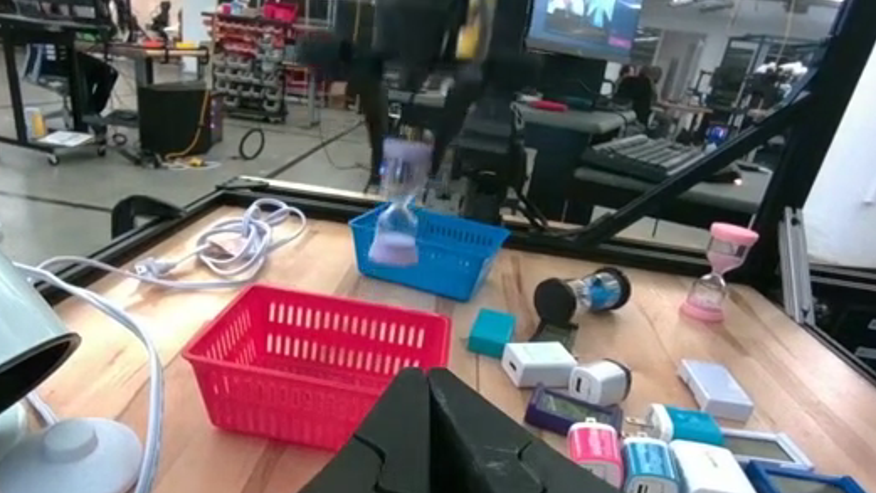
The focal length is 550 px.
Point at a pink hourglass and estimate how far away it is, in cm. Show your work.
Pixel: (732, 241)
Edges: (701, 321), (736, 226)
Apparent span = sqrt((736 - 701)^2 + (321 - 226)^2) = 101 px
Actual span: about 10.6 cm
Depth = focal length * actual span / apparent span = 550 * 10.6 / 101 = 57.7 cm
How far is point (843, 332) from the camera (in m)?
0.704
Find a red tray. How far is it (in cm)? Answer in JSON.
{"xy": [298, 355], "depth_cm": 41.5}
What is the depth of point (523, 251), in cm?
73.3
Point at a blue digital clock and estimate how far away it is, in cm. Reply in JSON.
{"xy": [787, 485], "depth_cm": 33.1}
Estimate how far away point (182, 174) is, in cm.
384.6
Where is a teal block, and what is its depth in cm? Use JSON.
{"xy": [493, 328], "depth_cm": 47.7}
